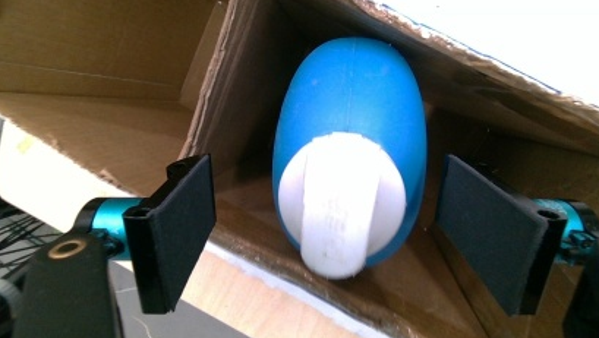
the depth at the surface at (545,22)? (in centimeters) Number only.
22.6
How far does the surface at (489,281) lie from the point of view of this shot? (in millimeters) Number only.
79
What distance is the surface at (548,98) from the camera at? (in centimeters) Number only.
9.4
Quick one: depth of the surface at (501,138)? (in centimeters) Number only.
21.7
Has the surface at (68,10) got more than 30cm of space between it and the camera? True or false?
False.
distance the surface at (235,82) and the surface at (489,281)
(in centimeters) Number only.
11.2
